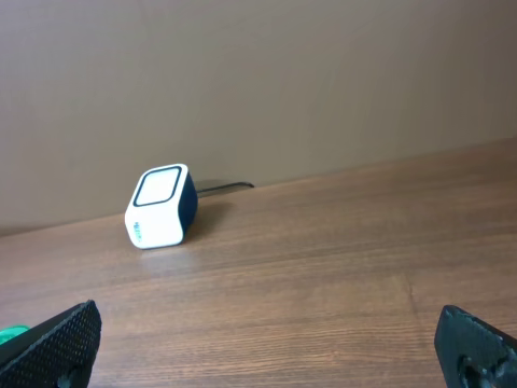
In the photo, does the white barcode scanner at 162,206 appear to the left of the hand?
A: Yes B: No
A: Yes
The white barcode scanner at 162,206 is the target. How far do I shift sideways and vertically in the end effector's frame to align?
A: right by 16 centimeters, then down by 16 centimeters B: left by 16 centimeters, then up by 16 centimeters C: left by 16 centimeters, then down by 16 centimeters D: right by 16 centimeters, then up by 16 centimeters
C: left by 16 centimeters, then down by 16 centimeters
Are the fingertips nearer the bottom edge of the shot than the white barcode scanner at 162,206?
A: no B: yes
B: yes
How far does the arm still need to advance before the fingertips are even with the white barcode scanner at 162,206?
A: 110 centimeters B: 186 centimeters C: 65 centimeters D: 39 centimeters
D: 39 centimeters
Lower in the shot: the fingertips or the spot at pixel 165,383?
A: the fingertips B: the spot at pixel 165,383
B: the spot at pixel 165,383
